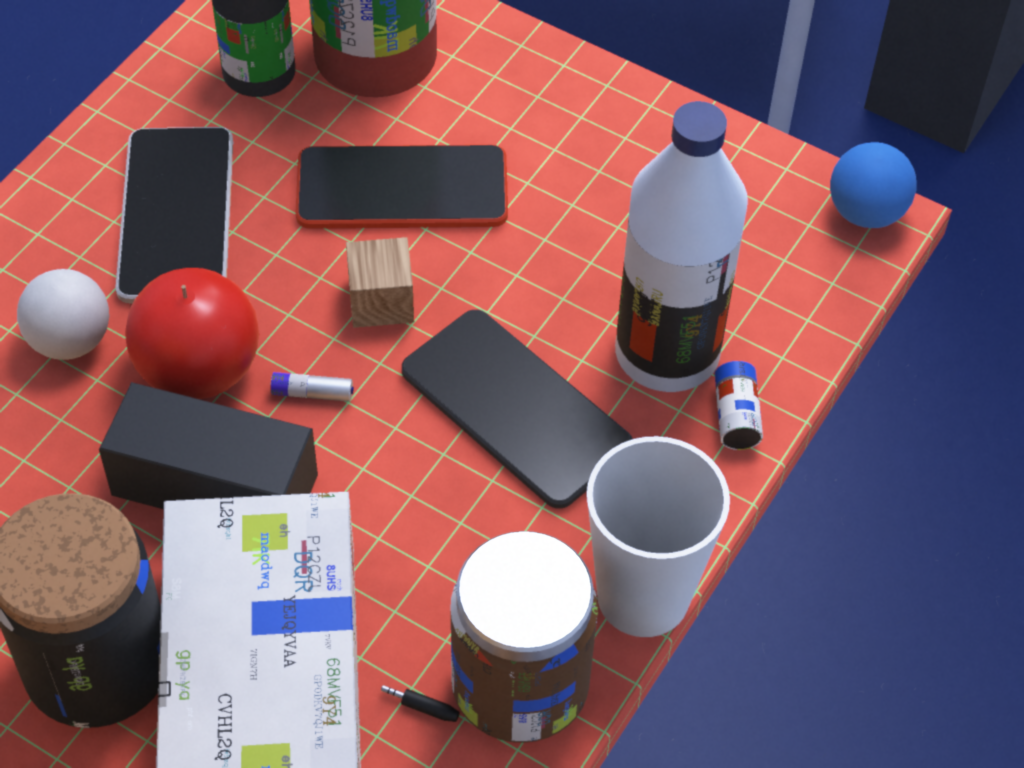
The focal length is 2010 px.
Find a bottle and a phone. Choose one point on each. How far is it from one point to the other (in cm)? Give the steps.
Bottle: pixel (681, 255), depth ≈ 115.6 cm
Phone: pixel (174, 205), depth ≈ 133.8 cm
Difference across the image ≈ 32.6 cm
Depth difference = 133.8 - 115.6 = 18.2 cm
Total distance = √(difference across the image² + depth difference²) = √(32.6² + 18.2²) = 37.3 cm
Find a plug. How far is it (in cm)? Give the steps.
Location: (425, 704)
Opposite edges: (381, 687), (457, 717)
Apparent size = √((457 - 381)² + (717 - 687)²) = 82 px
True size ≈ 4.7 cm
Distance = focal length · true size / apparent size = 2010 · 4.7 / 82 = 115.2 cm
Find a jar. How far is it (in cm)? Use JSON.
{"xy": [79, 610], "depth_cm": 103.2}
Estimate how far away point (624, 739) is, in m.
2.097
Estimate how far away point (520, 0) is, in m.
2.710
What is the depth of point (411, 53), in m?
1.385
